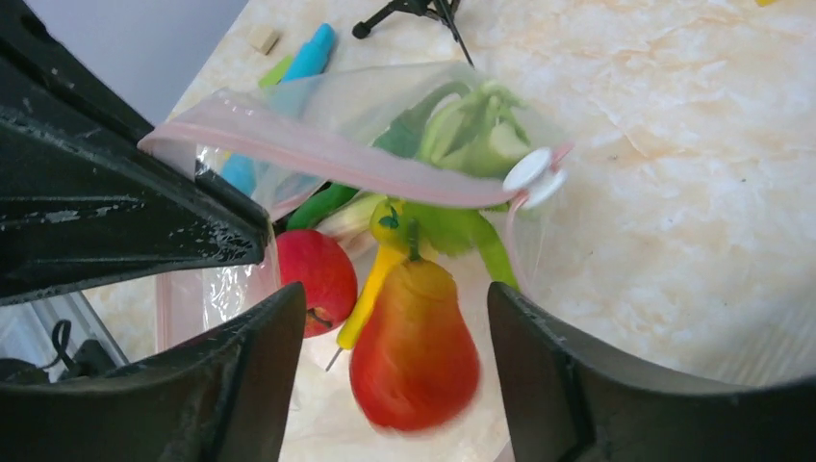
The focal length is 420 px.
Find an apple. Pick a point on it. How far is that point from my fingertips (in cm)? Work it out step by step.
Where the fingertips would meet: at (397, 291), depth ≈ 14.9 cm
Apple: at (313, 259), depth ≈ 27.8 cm
Ahead = object depth − fingertip depth = 27.8 − 14.9 = 12.9 cm
Right of the fingertips ≈ -5.9 cm
Down from the fingertips ≈ -0.3 cm
Straight-line distance = √(ahead² + right² + down²) = √(12.9² + (-5.9)² + (-0.3)²) = 14.2 cm
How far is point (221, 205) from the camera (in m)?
0.126
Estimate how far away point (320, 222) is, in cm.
31.1
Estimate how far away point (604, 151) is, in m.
0.339
